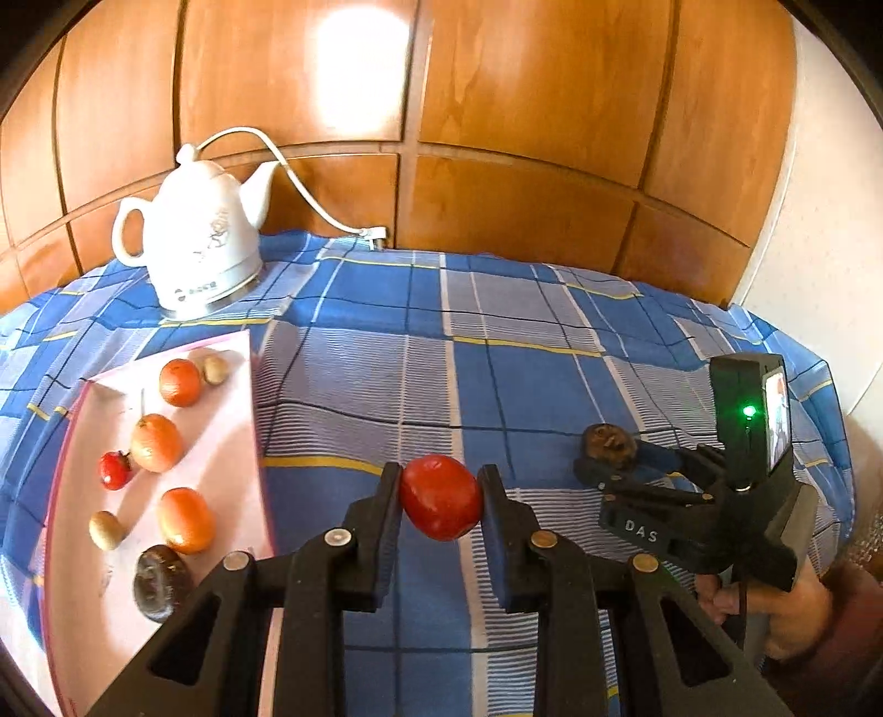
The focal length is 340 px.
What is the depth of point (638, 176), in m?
0.406
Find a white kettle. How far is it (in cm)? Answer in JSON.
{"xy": [200, 257], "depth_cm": 27.3}
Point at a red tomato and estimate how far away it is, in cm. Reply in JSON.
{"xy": [440, 494], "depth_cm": 10.2}
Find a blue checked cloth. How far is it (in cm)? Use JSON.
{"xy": [400, 357], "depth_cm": 29.5}
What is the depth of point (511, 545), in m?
0.077
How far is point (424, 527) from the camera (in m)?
0.102
